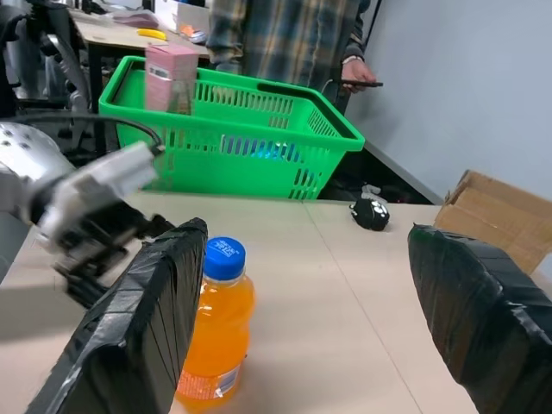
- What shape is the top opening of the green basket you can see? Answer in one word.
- Rectangular
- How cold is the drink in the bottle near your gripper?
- Can't tell from a photo.
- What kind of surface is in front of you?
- It's a pale, light-coloured tabletop with a thin seam running across it.
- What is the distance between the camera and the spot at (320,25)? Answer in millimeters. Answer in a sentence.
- The image puts the spot at (320,25) at a depth of 945 millimeters.
